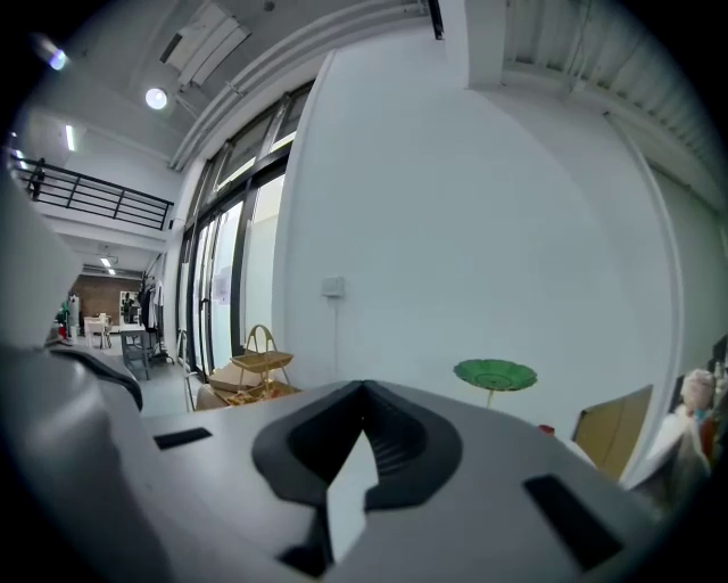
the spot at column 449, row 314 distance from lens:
561 mm
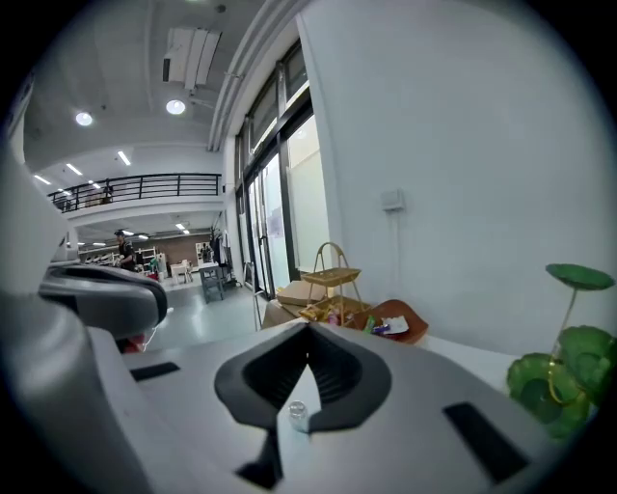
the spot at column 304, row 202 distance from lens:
1544 mm
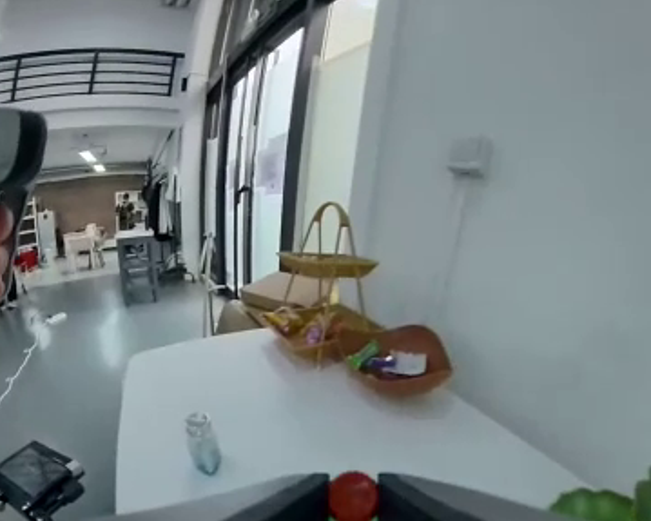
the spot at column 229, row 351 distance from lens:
605 mm
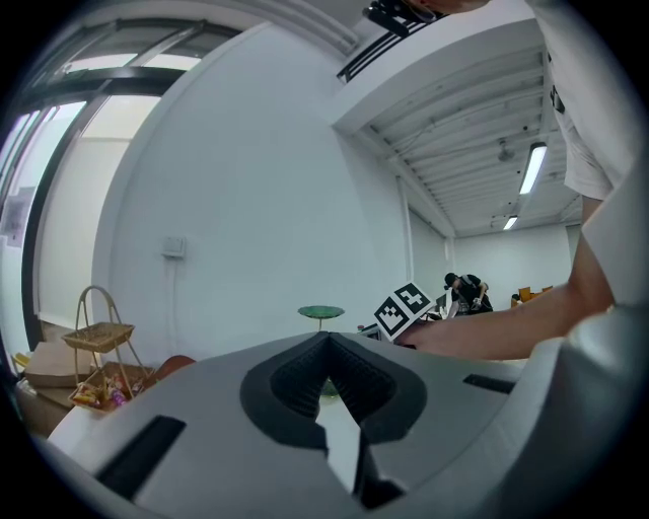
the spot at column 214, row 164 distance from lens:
557 mm
